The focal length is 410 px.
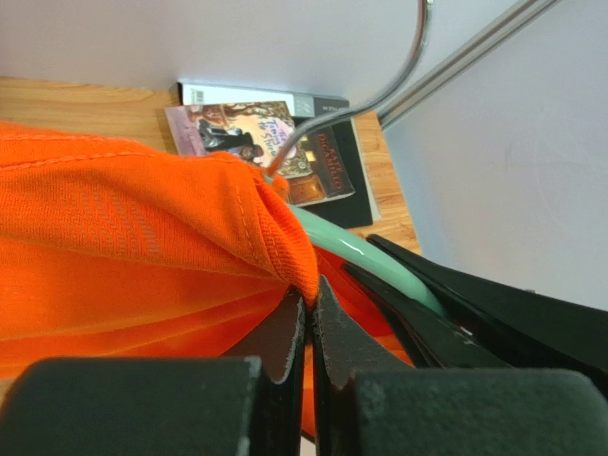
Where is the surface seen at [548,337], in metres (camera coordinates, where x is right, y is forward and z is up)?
(0.089, 0.147, -0.040)

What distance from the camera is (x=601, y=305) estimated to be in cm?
59.9

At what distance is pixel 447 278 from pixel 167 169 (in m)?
0.13

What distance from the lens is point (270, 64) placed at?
618 mm

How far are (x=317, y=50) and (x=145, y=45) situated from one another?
244mm

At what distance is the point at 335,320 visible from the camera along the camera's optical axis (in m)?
0.10

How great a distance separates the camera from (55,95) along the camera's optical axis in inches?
20.65

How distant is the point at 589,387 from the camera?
1.32 inches

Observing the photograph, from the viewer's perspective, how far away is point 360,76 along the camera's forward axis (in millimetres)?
718

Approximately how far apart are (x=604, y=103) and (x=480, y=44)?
0.22 meters

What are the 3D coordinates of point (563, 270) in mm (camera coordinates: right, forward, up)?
(411, 637, -68)

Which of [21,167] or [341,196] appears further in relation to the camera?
[341,196]

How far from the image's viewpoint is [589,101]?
1.918ft

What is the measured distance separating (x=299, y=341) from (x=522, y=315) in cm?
11.1

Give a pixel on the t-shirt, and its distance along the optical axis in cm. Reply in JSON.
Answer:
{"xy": [73, 238], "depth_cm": 12.7}

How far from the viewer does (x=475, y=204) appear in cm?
74.8

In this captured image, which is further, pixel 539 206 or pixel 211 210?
pixel 539 206

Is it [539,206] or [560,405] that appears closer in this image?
[560,405]
